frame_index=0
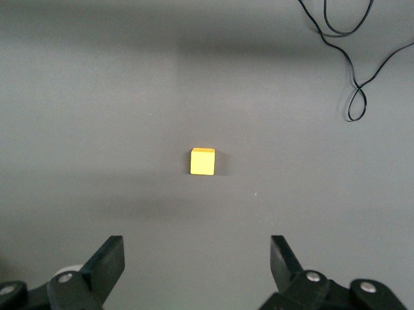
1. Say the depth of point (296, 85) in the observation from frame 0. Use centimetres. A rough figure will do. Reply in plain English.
56 centimeters from the camera.
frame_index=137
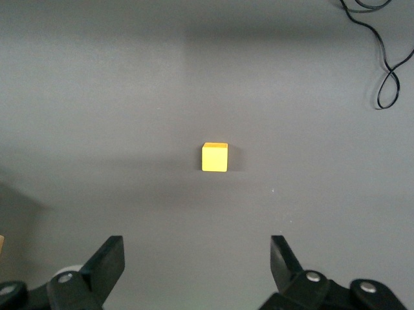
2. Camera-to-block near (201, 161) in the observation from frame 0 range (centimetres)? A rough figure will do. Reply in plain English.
Roughly 54 centimeters from the viewpoint.
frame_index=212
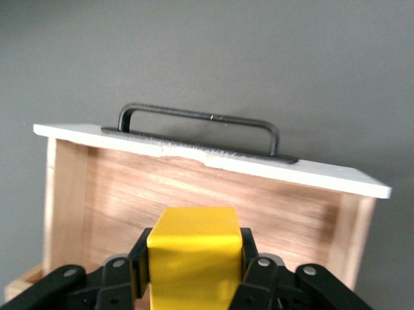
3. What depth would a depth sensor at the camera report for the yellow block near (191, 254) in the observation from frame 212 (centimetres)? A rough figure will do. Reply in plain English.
About 13 centimeters.
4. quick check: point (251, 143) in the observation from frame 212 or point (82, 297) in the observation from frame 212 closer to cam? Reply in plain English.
Point (82, 297) in the observation from frame 212, I think.
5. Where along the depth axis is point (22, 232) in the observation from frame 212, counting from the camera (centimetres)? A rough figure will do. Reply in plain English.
Its depth is about 51 centimeters.
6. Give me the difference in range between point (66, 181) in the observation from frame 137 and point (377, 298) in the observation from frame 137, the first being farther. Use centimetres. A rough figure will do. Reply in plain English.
My estimate is 51 centimeters.
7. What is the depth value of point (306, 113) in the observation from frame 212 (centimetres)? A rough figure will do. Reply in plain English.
I'd say 35 centimeters.
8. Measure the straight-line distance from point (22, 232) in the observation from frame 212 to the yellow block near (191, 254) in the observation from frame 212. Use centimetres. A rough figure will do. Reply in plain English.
Close to 54 centimeters.
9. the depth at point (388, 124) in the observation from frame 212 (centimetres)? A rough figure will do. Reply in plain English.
Roughly 33 centimeters.
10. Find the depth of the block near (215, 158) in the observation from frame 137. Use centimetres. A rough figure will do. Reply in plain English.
Its depth is about 50 centimeters.
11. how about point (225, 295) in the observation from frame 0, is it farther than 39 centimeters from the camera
Yes
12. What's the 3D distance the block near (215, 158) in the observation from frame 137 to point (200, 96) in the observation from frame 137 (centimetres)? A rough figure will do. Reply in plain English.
Looks like 14 centimeters.
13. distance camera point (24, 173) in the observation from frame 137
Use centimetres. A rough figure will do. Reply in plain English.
I'd say 61 centimeters.
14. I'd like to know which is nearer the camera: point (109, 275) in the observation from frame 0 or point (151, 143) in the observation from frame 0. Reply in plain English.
Point (109, 275) in the observation from frame 0 is nearer.
